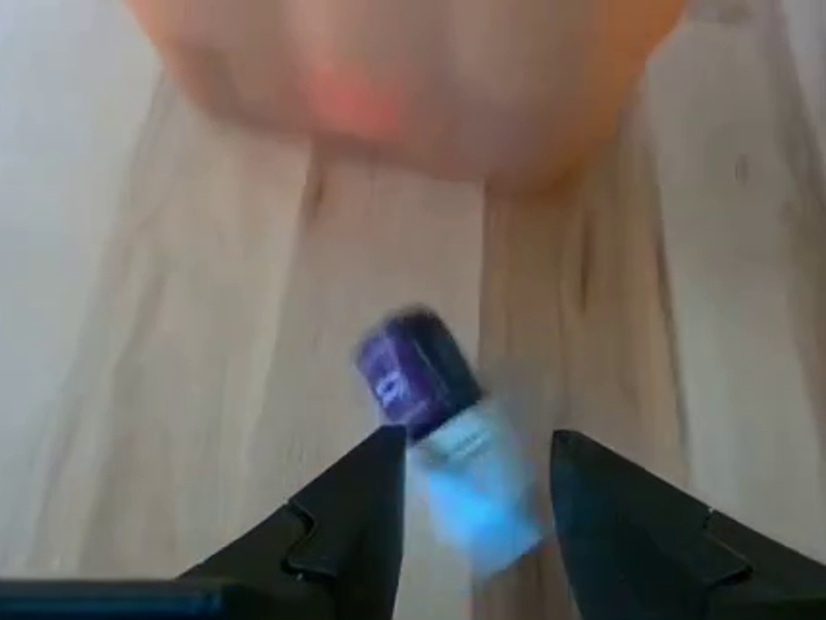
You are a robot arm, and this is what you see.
Please state the horizontal and vertical adjustment that aligns the gripper's axis with the purple-capped food coloring bottle located at <439, 424>. left 9 millimetres, up 4 millimetres
